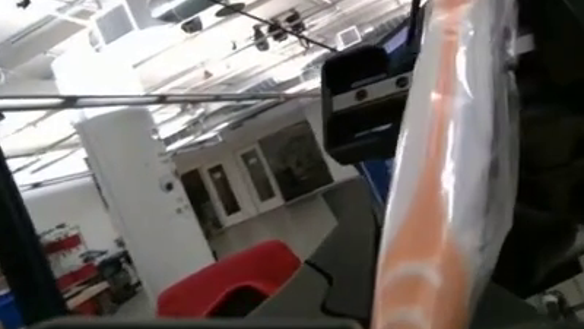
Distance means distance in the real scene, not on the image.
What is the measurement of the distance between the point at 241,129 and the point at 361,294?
5132 millimetres

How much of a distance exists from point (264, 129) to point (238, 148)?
349 millimetres

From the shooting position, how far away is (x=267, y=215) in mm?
5026

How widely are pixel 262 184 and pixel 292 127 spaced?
0.69m

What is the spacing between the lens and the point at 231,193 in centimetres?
502.7

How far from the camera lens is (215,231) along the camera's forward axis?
16.294 ft

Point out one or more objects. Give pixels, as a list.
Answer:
- orange handle (444,170)

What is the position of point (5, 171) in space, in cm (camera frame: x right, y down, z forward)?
(-30.0, 0.7, 51.9)

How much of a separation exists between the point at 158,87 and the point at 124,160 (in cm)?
84.1

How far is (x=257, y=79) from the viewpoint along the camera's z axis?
16.884 feet

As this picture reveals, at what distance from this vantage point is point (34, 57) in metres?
3.82

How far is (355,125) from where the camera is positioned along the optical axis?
0.22 m

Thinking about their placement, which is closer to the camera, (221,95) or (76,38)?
(76,38)

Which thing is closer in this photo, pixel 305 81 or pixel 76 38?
pixel 76 38

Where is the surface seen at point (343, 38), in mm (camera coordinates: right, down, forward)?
(578, -1389, 5158)

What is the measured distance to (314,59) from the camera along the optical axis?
517.8 cm

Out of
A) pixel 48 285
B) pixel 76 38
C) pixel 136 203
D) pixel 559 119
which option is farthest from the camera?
pixel 136 203

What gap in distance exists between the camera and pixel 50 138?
15.864 ft
